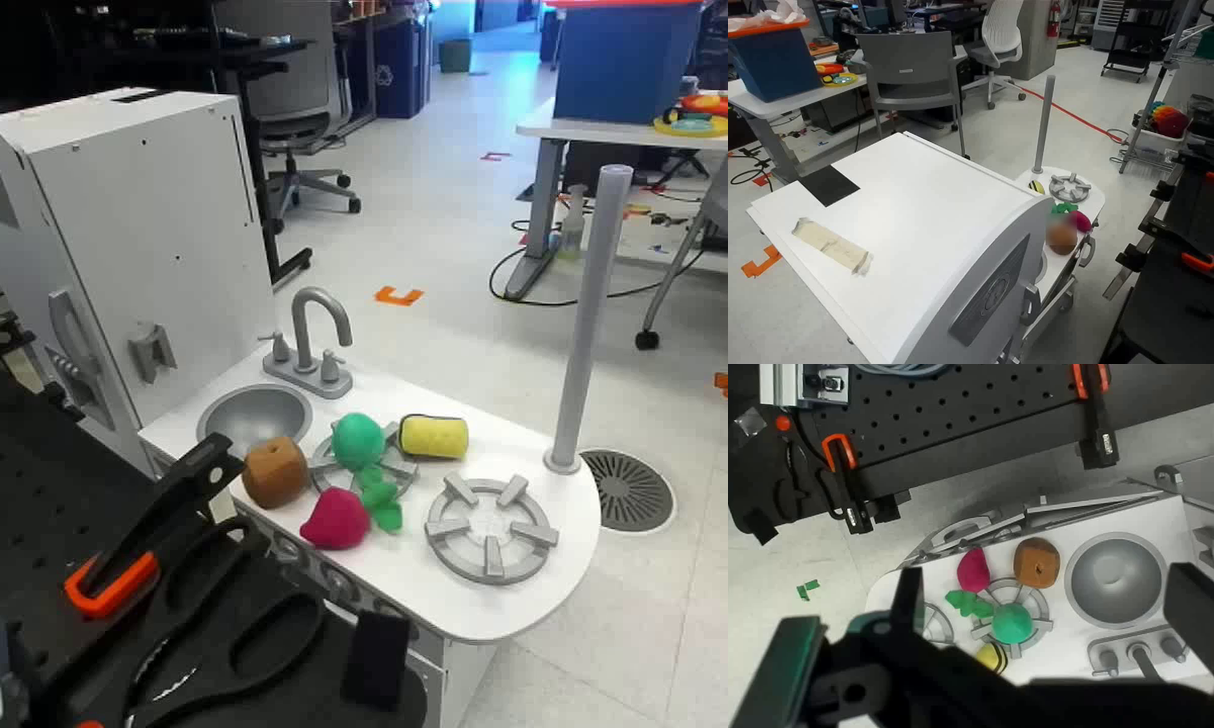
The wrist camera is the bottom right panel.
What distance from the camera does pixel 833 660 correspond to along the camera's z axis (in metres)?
0.111

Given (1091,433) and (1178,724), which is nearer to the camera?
(1178,724)

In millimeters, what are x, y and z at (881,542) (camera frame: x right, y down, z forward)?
(-267, -11, 1328)

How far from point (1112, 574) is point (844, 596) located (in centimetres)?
90.5

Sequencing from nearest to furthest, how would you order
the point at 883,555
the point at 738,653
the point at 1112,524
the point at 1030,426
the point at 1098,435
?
the point at 1098,435 → the point at 1030,426 → the point at 1112,524 → the point at 883,555 → the point at 738,653

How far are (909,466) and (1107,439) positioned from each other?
0.684 feet

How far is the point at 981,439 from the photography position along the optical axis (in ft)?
1.542

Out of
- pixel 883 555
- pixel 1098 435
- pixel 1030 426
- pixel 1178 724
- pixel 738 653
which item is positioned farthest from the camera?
pixel 738 653

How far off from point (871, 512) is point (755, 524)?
13.9cm

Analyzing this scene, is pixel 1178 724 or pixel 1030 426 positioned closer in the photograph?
pixel 1178 724

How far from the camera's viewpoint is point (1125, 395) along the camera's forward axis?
0.446 m

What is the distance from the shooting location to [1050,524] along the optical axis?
30.31 inches

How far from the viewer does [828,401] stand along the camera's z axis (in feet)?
1.529

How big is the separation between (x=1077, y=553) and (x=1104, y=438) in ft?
1.113

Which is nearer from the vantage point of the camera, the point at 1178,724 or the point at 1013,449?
the point at 1178,724

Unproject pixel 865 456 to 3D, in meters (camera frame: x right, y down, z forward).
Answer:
(-0.115, -0.099, 0.485)

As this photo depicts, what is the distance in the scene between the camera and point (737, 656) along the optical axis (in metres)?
1.502

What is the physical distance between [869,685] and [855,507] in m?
0.385

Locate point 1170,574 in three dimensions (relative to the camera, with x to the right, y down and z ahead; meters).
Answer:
(0.072, 0.010, 0.161)

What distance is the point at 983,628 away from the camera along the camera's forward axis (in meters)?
0.770

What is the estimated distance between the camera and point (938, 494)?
4.131 feet

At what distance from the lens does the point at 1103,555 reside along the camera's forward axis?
74.0 cm

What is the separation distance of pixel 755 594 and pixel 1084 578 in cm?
112.6
